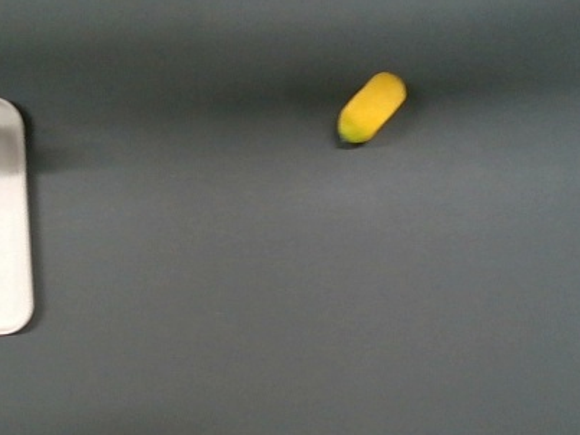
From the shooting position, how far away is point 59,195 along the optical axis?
620mm

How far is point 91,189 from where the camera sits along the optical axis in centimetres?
62.1

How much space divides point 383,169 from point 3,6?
463 millimetres

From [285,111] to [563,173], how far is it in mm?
322

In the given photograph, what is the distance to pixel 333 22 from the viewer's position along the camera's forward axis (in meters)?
0.640

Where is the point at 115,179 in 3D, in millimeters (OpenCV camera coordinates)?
(-196, -43, 623)

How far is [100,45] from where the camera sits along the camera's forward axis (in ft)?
2.061

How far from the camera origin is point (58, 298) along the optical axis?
615mm

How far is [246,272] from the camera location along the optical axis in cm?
62.3

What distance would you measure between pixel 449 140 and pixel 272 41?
227mm

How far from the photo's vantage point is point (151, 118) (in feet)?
2.057

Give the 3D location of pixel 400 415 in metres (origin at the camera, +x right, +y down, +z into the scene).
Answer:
(0.127, 0.227, 0.622)

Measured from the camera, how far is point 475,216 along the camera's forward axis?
0.636 metres

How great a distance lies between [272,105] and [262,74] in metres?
0.037
